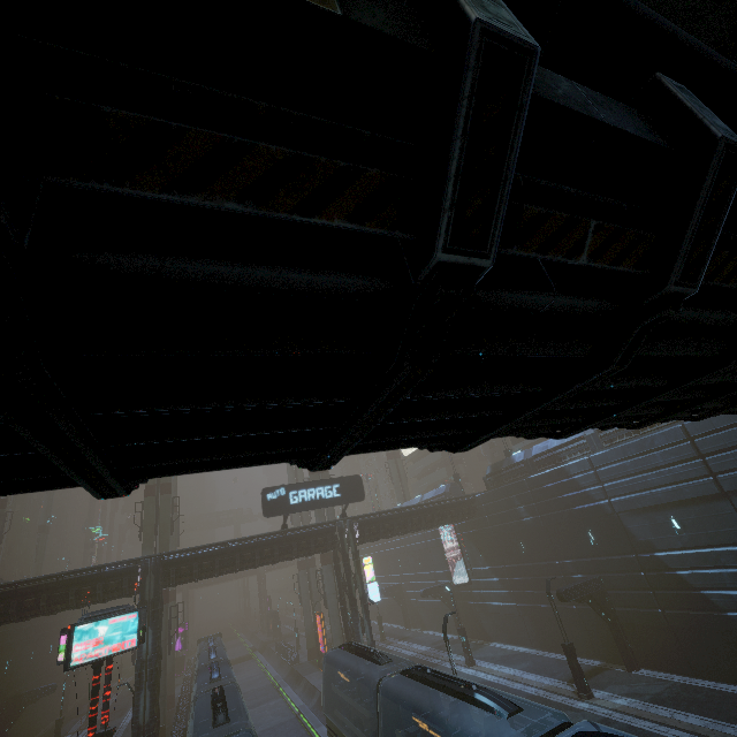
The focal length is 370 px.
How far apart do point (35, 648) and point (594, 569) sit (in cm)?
5382

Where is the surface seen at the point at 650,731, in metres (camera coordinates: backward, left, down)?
(-16.03, -12.25, 15.81)

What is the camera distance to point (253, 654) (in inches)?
2247

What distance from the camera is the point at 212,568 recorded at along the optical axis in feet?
82.5

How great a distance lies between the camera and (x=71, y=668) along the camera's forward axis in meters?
14.2

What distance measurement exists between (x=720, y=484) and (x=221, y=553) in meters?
29.4

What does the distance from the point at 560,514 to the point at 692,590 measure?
309 inches

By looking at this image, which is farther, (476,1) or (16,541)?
(16,541)

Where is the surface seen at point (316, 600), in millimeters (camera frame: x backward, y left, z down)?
(-44125, 6274, 27785)

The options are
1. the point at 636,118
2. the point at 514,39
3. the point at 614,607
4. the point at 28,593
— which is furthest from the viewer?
the point at 614,607

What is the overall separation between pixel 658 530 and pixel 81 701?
69.9m

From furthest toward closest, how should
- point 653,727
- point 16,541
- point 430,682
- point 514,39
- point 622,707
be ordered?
point 16,541
point 622,707
point 653,727
point 430,682
point 514,39

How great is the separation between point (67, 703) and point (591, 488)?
63.8 m

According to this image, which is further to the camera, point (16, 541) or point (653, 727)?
point (16, 541)

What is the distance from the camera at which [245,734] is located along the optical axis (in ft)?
43.0

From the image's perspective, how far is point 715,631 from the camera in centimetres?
1867

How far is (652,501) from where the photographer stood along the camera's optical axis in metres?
21.0

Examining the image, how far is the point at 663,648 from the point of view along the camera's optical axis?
68.2 ft

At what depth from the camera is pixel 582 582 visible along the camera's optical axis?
23109 mm

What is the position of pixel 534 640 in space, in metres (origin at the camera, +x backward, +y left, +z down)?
(-28.91, -13.05, 21.36)

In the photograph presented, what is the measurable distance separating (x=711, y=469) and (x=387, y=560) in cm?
4244

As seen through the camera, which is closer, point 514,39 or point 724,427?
point 514,39

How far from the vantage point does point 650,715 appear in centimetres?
1711
